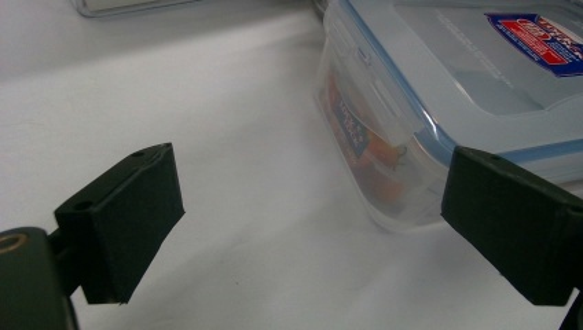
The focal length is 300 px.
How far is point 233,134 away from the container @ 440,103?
Best guess: 0.106 m.

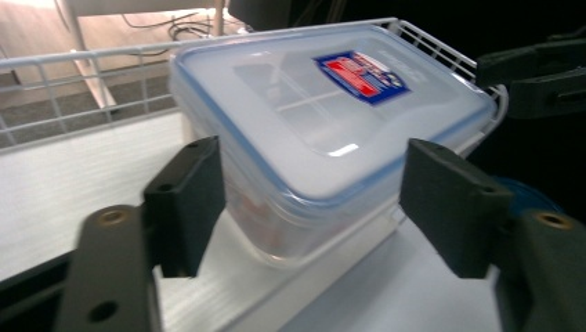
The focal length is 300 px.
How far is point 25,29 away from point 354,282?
Best guess: 2.059 m.

